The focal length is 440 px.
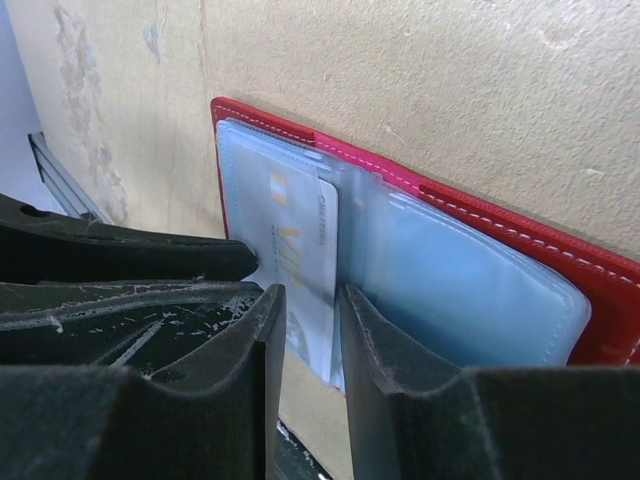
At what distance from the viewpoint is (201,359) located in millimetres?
82

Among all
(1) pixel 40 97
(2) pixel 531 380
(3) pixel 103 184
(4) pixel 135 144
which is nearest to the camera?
(2) pixel 531 380

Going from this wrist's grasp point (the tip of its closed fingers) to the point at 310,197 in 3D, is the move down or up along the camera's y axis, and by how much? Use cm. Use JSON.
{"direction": "up", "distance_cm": 3.1}

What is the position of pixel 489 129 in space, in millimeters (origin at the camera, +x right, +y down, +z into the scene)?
(38, -25, 98)

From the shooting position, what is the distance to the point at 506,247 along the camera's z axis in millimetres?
94

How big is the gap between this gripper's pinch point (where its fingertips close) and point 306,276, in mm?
8

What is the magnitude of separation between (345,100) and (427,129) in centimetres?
2.9

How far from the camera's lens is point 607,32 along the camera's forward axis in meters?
0.076

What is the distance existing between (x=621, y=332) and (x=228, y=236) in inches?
5.76

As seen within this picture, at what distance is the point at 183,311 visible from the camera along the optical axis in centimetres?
14.1

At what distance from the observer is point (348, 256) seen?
13.8cm

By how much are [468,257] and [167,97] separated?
17.7 cm

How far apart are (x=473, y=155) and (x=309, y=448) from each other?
0.191 metres

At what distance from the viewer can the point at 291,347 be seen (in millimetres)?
188

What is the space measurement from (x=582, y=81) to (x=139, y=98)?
0.746 ft

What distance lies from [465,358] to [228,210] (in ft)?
0.364

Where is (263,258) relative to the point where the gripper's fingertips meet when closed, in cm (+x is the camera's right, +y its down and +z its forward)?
(-2.0, -1.0, 2.5)

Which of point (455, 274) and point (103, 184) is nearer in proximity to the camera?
point (455, 274)

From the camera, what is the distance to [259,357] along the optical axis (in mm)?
86

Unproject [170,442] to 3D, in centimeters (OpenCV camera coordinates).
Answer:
(-1.6, 2.1, 4.5)

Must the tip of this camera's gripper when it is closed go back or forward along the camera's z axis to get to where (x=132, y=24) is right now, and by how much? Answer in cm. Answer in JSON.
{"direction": "forward", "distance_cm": 7.0}

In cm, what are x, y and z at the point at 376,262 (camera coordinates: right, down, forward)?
(1.7, 0.7, 12.8)

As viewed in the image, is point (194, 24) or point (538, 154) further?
point (194, 24)

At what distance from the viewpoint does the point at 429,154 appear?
0.366 ft

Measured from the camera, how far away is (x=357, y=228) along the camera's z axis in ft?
0.429

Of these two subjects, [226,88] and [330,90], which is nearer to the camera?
[330,90]

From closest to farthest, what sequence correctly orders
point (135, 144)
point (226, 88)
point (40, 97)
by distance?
point (226, 88) → point (135, 144) → point (40, 97)
